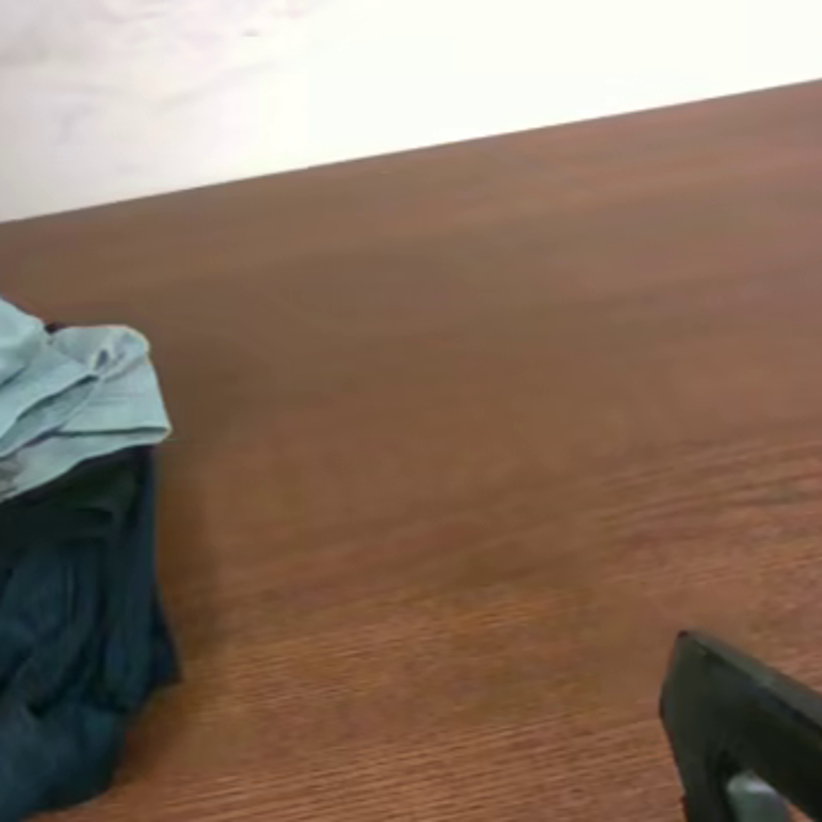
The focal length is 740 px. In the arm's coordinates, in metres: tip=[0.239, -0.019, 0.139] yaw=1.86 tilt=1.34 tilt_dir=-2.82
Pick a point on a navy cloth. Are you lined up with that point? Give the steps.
Navy cloth: pixel (42, 624)
Spot straight below the gripper: below the picture
Gap right in the picture ≈ -0.106 m
Gap up in the picture ≈ 0.097 m
Picture right, in the arm's axes = (cos(yaw), sin(yaw)) = (cos(1.86), sin(1.86)) = (-0.285, 0.958)
Picture up, in the arm's axes = (-sin(yaw), cos(yaw)) = (-0.958, -0.285)
Move = gap right · picture right + gap up · picture up = -0.106 · (-0.285, 0.958) + 0.097 · (-0.958, -0.285) = (-0.063, -0.129) m
Target = tip + move = (0.239, -0.019) + (-0.063, -0.129) = (0.176, -0.148) m
Length of the move = √((-0.063)² + (-0.129)²) = 0.144 m
Lined up (within 0.02 m)? 0.144 ≥ 0.02, so no
